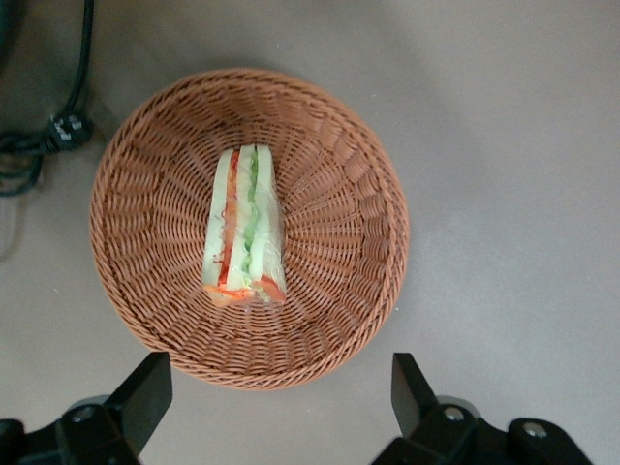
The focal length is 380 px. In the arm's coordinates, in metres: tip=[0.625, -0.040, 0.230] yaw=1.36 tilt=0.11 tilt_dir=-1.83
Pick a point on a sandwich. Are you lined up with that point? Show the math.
Sandwich: pixel (244, 228)
Where the gripper would land: (322, 255)
Error right in the picture: about -0.053 m
Error up in the picture: about 0.039 m
Picture right, in the arm's axes = (cos(yaw), sin(yaw)) = (cos(1.36), sin(1.36)) = (0.209, 0.978)
Picture up, in the arm's axes = (-sin(yaw), cos(yaw)) = (-0.978, 0.209)
Move = error right * picture right + error up * picture up = -0.053 * (0.209, 0.978) + 0.039 * (-0.978, 0.209) = (-0.049, -0.044) m
New position = tip + move = (0.625, -0.040) + (-0.049, -0.044) = (0.576, -0.084) m
Distance to move = sqrt((-0.049)^2 + (-0.044)^2) = 0.066 m
Lined up (within 0.02 m)? 0.066 >= 0.02, so no
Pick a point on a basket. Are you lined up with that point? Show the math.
Basket: pixel (339, 156)
Where the gripper would land: (322, 255)
Error right in the picture: about 0.016 m
Error up in the picture: about 0.096 m
Picture right, in the arm's axes = (cos(yaw), sin(yaw)) = (cos(1.36), sin(1.36)) = (0.209, 0.978)
Picture up, in the arm's axes = (-sin(yaw), cos(yaw)) = (-0.978, 0.209)
Move = error right * picture right + error up * picture up = 0.016 * (0.209, 0.978) + 0.096 * (-0.978, 0.209) = (-0.091, 0.036) m
New position = tip + move = (0.625, -0.040) + (-0.091, 0.036) = (0.534, -0.004) m
Distance to move = sqrt((-0.091)^2 + 0.036^2) = 0.098 m
Lined up (within 0.02 m)? 0.098 >= 0.02, so no
